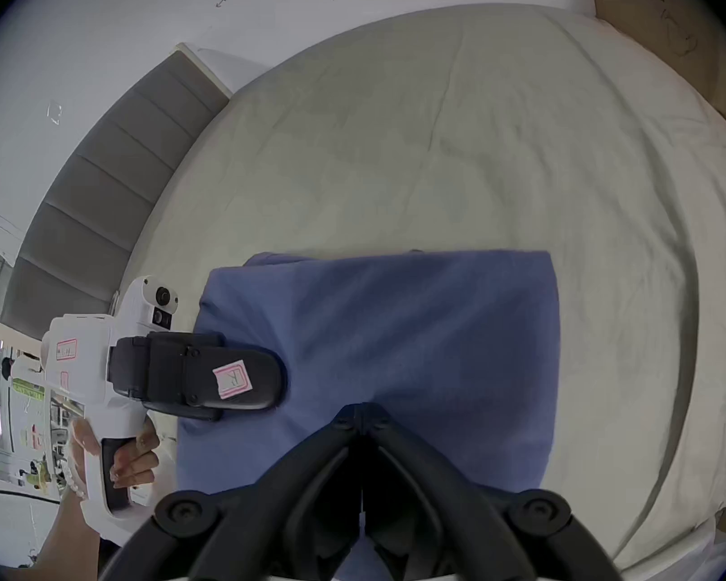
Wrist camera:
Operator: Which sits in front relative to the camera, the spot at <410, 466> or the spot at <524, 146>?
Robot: The spot at <410, 466>.
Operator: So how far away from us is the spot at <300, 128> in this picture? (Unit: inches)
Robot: 12.3 in.
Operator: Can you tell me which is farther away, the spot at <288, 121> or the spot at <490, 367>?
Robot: The spot at <288, 121>.
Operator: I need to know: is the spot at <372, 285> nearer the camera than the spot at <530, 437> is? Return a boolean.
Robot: False
